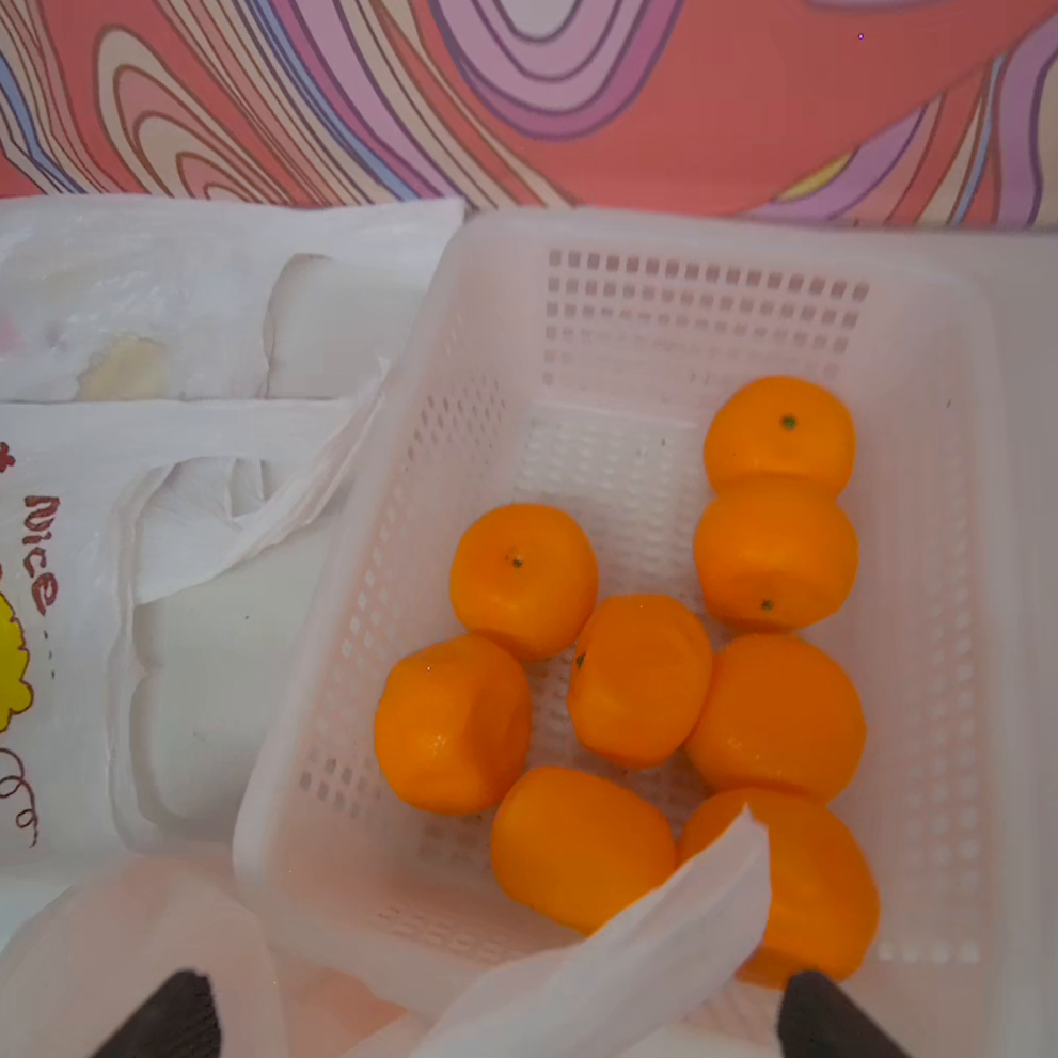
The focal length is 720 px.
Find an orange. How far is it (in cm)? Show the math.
Location: (454, 704)
Edge pixels: (374, 725), (530, 725)
Apparent size = 530 - 374 = 156 px
True size ≈ 7.0 cm
Depth = focal length · true size / apparent size = 720 · 7.0 / 156 = 32.3 cm
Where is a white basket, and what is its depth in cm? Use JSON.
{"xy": [596, 326], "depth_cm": 41.7}
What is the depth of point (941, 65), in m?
0.457
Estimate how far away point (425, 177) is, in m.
0.570
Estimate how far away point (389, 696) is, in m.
0.315
